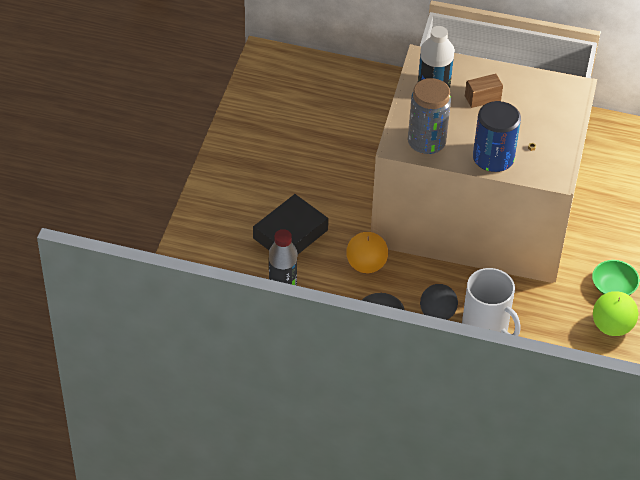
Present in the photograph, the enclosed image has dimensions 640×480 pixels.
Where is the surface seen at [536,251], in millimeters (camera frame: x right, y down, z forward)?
(393, 21, 3181)

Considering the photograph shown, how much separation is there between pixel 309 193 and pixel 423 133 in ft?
1.25

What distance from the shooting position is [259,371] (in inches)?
106.08

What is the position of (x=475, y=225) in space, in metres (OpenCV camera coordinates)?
(0.281, -0.026, 3.168)

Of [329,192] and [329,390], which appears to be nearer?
[329,390]

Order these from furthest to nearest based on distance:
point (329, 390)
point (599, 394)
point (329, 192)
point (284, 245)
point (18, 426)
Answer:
point (18, 426) → point (329, 192) → point (284, 245) → point (329, 390) → point (599, 394)

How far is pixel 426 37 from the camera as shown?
333.2 cm

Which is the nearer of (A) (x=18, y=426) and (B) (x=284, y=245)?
(B) (x=284, y=245)

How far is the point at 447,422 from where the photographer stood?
2.66m

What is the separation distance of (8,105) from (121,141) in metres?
0.33

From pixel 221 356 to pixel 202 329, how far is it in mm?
65

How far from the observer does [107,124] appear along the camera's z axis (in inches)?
182.23

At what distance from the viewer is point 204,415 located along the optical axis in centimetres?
283.2

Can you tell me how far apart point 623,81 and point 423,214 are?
568mm

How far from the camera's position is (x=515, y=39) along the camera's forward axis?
11.042 ft

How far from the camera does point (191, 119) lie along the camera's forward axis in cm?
464.7

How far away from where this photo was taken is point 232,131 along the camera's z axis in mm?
3463
